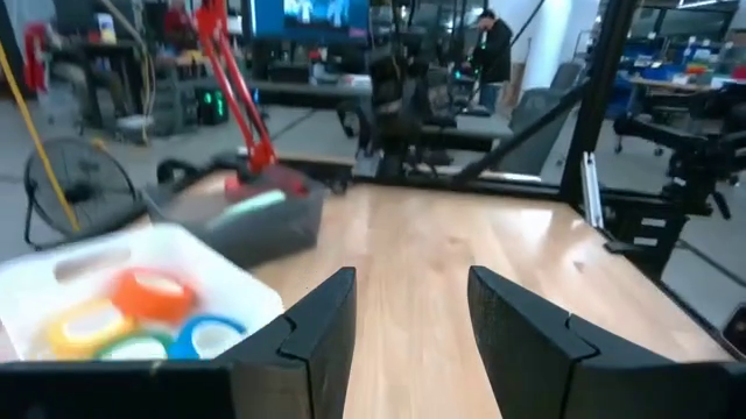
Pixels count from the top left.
**Would the orange tape roll at (154, 297) remain out ahead of the end effector after it moves 92 millimetres forward? Return a boolean.**
True

**Relative to the gripper's current aim, how far over and up or down is the orange tape roll at (154, 297)? Answer in a sentence.**
Adjust 200 millimetres to the left and 121 millimetres down.

